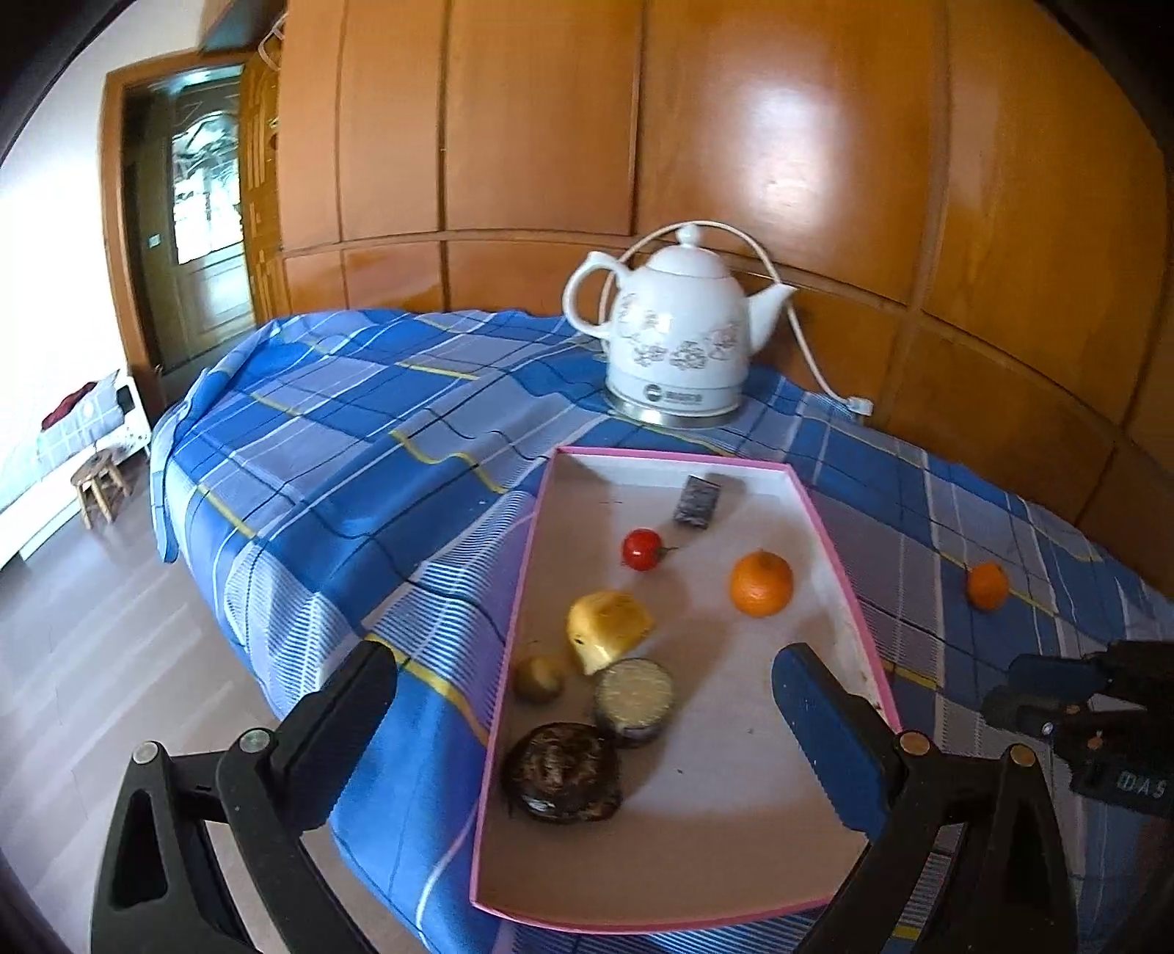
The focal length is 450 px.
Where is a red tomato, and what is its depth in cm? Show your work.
Pixel: (643, 548)
Endpoints: (621, 542), (663, 556)
Span in pixels = √((663 - 621)² + (556 - 542)²) = 44 px
Real span ≈ 2.7 cm
Distance = focal length × real span / span in pixels = 450 × 2.7 / 44 = 27.6 cm
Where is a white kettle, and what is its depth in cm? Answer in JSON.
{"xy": [672, 342], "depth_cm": 38.9}
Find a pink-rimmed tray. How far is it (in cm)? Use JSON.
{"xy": [843, 580], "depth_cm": 24.0}
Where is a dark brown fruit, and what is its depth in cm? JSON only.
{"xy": [563, 771], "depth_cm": 15.6}
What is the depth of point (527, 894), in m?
0.133
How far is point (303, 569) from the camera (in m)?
0.267
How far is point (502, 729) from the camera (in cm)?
17.5
